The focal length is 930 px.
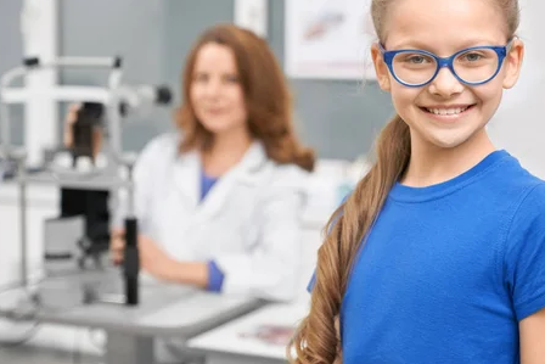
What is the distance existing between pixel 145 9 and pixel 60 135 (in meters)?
0.70

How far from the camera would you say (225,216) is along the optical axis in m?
2.37

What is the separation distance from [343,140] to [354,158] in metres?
0.09

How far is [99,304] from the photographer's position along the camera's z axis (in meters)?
2.00

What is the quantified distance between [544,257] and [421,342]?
0.16 meters

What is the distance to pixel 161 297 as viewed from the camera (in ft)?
6.85

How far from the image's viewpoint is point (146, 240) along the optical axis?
2271mm

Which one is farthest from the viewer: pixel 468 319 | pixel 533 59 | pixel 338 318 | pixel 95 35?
pixel 95 35

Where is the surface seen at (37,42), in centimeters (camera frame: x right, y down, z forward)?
(-102, -61, 403)

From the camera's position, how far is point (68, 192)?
2.05 metres

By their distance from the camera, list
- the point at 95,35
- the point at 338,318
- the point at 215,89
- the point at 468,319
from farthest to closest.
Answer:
the point at 95,35 → the point at 215,89 → the point at 338,318 → the point at 468,319

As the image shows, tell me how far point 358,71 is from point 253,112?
1234mm

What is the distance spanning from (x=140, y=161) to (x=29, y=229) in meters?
1.55

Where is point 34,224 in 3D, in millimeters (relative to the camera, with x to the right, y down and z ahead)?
(-991, 177, 3888)

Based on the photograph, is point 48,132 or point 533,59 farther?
point 48,132

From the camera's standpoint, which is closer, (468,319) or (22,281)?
(468,319)

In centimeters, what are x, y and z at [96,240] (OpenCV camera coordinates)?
(-39, 13, 204)

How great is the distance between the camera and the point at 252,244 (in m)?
2.41

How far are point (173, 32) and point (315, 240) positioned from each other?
1.14m

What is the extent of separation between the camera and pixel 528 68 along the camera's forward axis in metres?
1.92

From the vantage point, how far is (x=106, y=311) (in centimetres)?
195

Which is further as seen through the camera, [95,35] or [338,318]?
[95,35]

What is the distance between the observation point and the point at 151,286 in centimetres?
219
